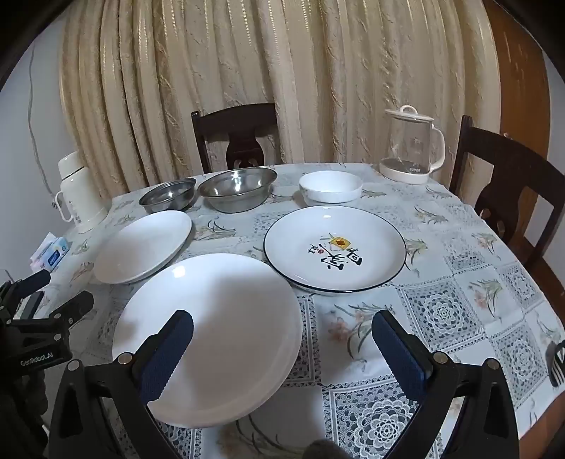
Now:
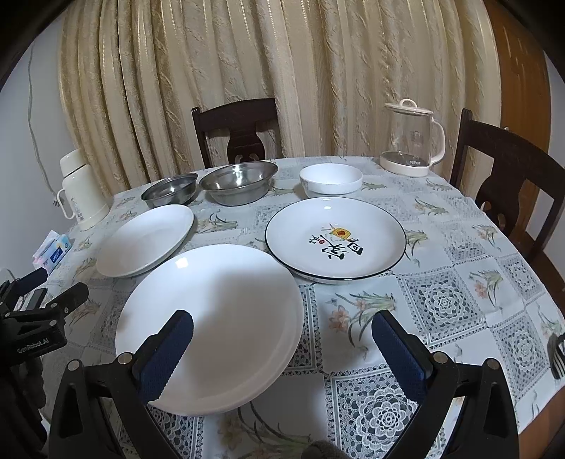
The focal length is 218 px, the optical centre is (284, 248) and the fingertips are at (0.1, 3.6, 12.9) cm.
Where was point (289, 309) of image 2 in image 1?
[287, 321]
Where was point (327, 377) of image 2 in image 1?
[325, 390]
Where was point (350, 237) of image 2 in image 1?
[350, 247]
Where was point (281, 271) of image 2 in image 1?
[280, 281]
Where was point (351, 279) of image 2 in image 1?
[350, 291]
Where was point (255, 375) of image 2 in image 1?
[253, 388]
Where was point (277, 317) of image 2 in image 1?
[276, 328]
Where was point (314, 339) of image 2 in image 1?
[313, 351]
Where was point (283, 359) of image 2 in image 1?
[282, 371]
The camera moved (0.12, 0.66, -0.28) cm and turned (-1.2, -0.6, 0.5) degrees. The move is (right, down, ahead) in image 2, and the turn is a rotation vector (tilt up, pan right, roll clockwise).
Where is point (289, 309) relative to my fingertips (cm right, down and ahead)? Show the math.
In image 1: (287, 321)
Lens distortion: small
With the camera's turn undone = (287, 321) rotated by (1.2, 0.6, -0.5) degrees = (290, 316)
Shift in y = 316 - 309 = 7 px, too small to triangulate
Estimated depth ≈ 19.0 cm
Right of the camera ≈ 0.4 cm
Down from the camera ≈ 5.5 cm
Offset = (right, down, depth) - fingertips = (0.4, 5.5, 19.0) - (0.1, 3.6, 12.9) = (0.3, 1.9, 6.1) cm
Would the fingertips close on that exact spot? no
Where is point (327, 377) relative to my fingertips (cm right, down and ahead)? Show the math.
In image 1: (325, 390)
Lens distortion: too large to triangulate
Estimated depth ≈ 15.8 cm
Right of the camera ≈ 3.7 cm
Down from the camera ≈ 11.0 cm
Offset = (right, down, depth) - fingertips = (3.7, 11.0, 15.8) - (0.1, 3.6, 12.9) = (3.6, 7.4, 2.9) cm
Would the fingertips close on that exact spot? no
